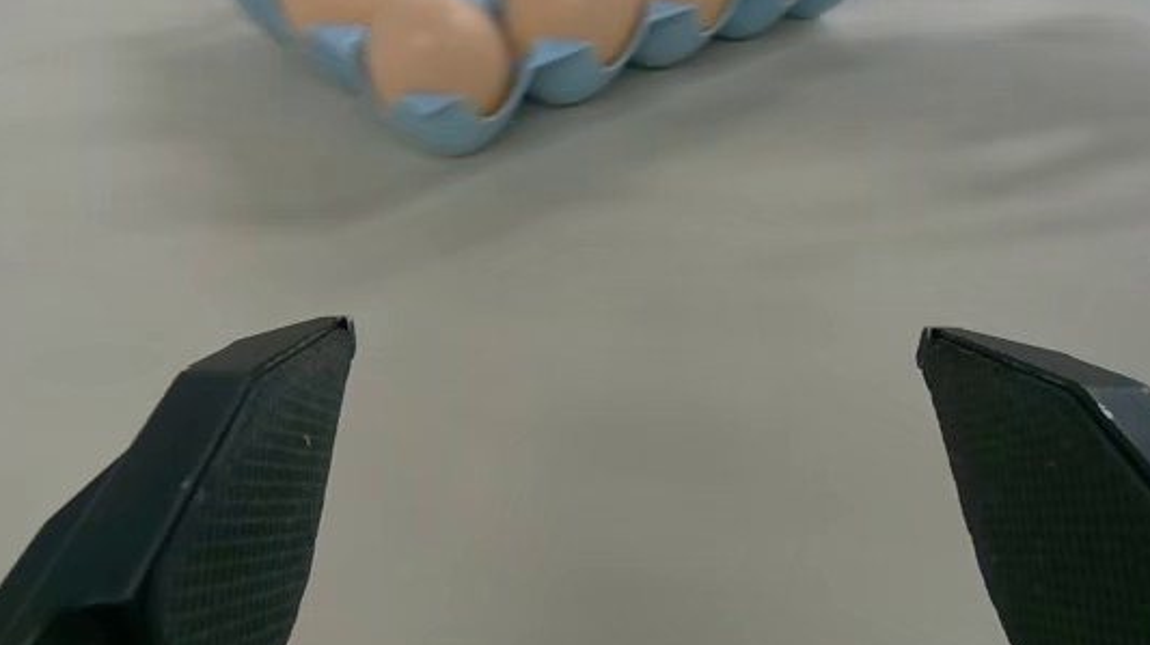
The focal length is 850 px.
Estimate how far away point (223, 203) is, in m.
0.232
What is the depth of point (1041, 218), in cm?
25.4
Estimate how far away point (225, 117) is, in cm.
26.6
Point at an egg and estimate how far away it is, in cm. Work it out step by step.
Position in the image: (432, 44)
Edge pixels: (367, 38), (508, 57)
Span in the image = sqrt((508 - 367)^2 + (57 - 38)^2) = 142 px
True span: about 4.0 cm
Depth = focal length * true span / span in the image = 850 * 4.0 / 142 = 23.9 cm
